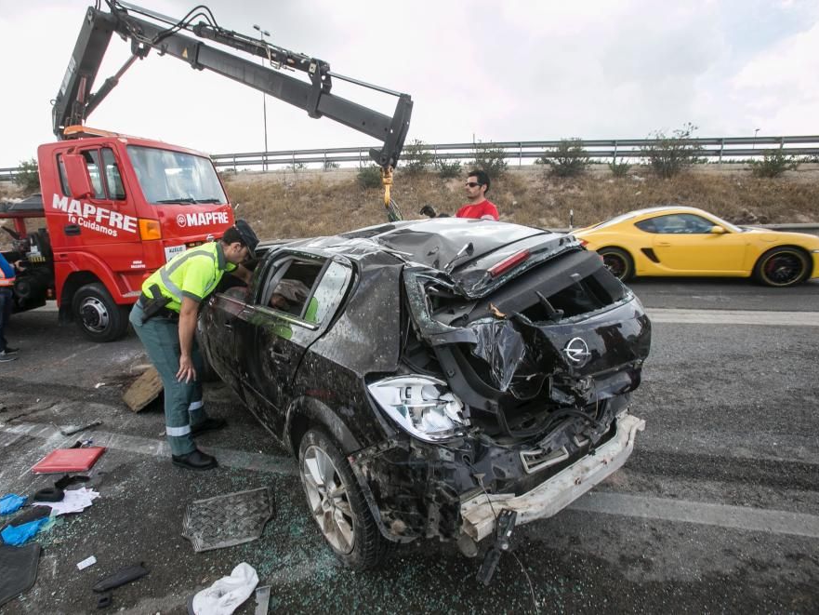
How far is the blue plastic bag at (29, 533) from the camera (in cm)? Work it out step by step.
Endpoints: (0, 535), (51, 523)
Actual size ≈ 29.5 cm
Size in the image = sqrt((51 - 0)^2 + (535 - 523)^2) = 52 px
Focal length ≈ 430 px
Depth = focal length * actual size / size in the image = 430 * 29.5 / 52 = 243.9 cm
